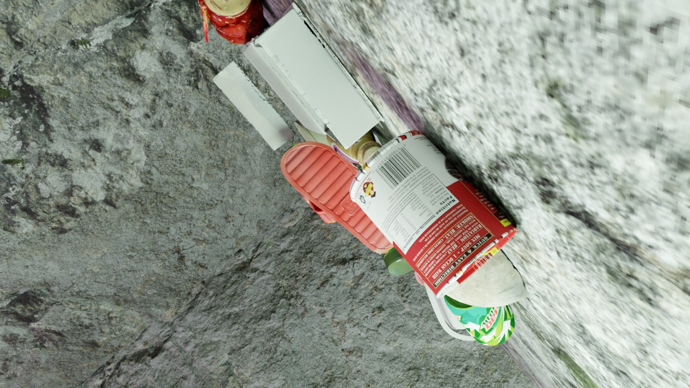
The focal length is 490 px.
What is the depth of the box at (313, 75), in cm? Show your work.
Edge pixels: (268, 27), (357, 140)
Real size across the view ≈ 20.6 cm
Size in pixels = √((357 - 268)² + (140 - 27)²) = 144 px
Distance = focal length · real size / size in pixels = 490 · 20.6 / 144 = 70.1 cm
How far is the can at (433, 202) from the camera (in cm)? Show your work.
Edge pixels: (372, 156), (481, 266)
Real size across the view ≈ 13.2 cm
Size in pixels = √((481 - 372)² + (266 - 156)²) = 155 px
Distance = focal length · real size / size in pixels = 490 · 13.2 / 155 = 41.7 cm
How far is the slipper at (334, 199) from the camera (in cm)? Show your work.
Edge pixels: (296, 144), (389, 250)
Real size across the view ≈ 24.4 cm
Size in pixels = √((389 - 296)² + (250 - 144)²) = 141 px
Distance = focal length · real size / size in pixels = 490 · 24.4 / 141 = 84.8 cm
